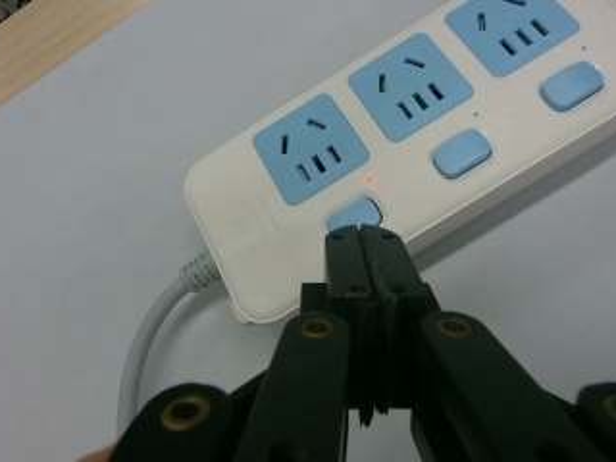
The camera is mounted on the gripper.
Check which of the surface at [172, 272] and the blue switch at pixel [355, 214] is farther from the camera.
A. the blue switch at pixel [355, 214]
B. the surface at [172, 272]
B
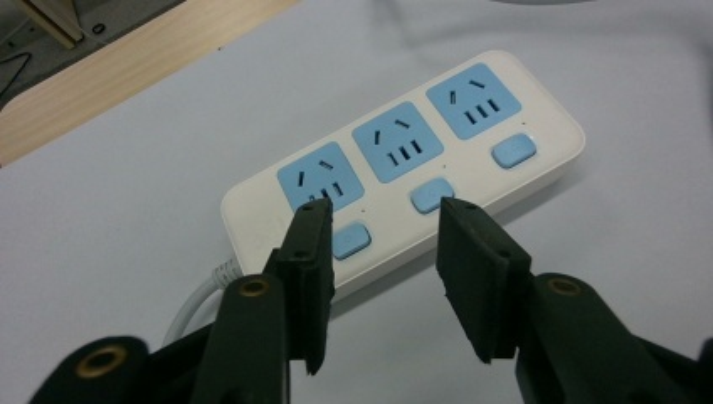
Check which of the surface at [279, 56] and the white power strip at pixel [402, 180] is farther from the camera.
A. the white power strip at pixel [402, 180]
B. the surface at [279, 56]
B
